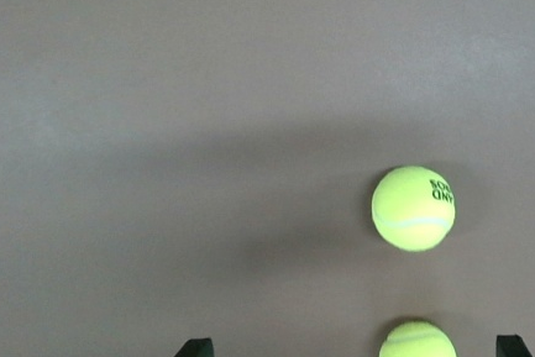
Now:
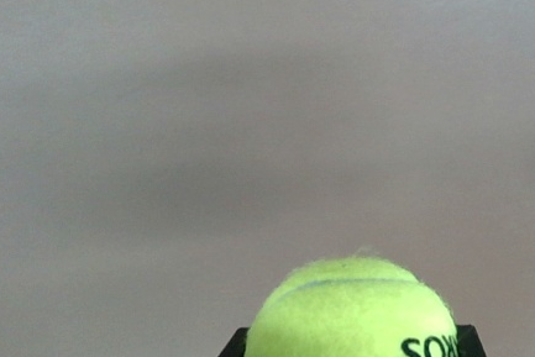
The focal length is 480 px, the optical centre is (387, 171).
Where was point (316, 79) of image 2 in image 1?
[85, 274]
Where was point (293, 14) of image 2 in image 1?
[60, 216]
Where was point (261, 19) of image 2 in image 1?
[30, 220]
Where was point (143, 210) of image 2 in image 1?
out of view
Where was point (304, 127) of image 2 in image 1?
[75, 318]
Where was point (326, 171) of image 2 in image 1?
out of view
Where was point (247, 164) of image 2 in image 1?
[21, 354]
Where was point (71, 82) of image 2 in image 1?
out of view
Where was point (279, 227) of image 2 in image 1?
out of view
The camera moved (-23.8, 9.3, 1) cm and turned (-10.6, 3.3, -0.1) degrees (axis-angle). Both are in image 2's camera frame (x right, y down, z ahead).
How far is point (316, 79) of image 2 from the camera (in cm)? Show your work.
Same point in image 1: (85, 274)
Lens distortion: small
With the camera's turn undone = (85, 274) rotated by (10.6, -3.3, 0.1) degrees = (52, 185)
Parallax in x = 52 - 316 = -264 px
Pixels from centre = 52 - 387 = -335 px
Depth = (focal length × move right - pixels from centre × move ahead) / parallax = (480 × (-23.8) - (-335) × 1) / (-264) = (-11424 - (-335)) / (-264) = -11089 / (-264) = 42.0 cm
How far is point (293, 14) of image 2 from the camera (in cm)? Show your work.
Same point in image 1: (60, 216)
Lens distortion: small
With the camera's turn undone = (60, 216) rotated by (10.6, -3.3, 0.1) degrees = (18, 126)
Parallax in x = 18 - 293 = -275 px
Pixels from centre = 18 - 387 = -369 px
Depth = (focal length × move right - pixels from centre × move ahead) / parallax = (480 × (-23.8) - (-369) × 1) / (-275) = (-11424 - (-369)) / (-275) = -11055 / (-275) = 40.2 cm
